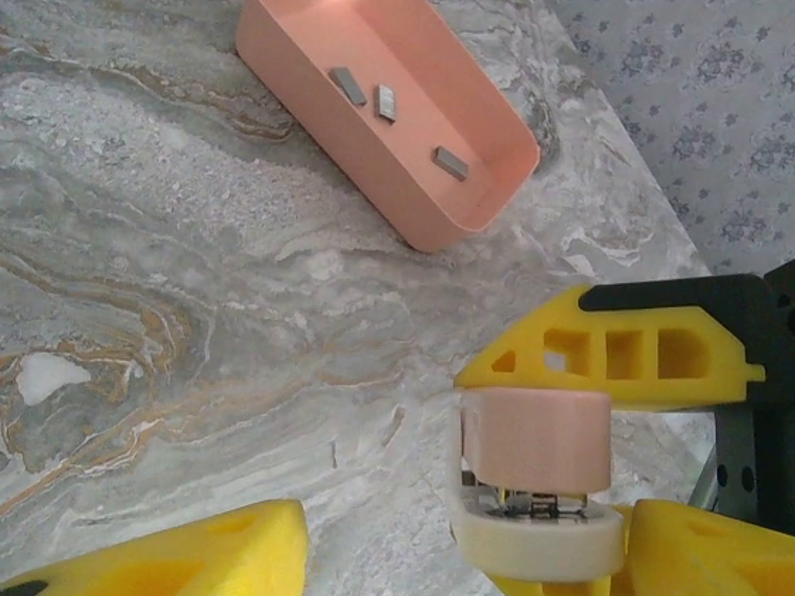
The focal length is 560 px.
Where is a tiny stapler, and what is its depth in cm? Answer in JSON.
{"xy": [537, 440], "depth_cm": 8.7}
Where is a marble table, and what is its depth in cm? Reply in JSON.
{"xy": [172, 295], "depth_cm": 24.0}
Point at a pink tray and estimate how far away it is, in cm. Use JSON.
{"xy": [475, 203], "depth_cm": 39.0}
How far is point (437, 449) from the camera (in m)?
0.30
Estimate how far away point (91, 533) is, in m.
0.19
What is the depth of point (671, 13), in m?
0.60
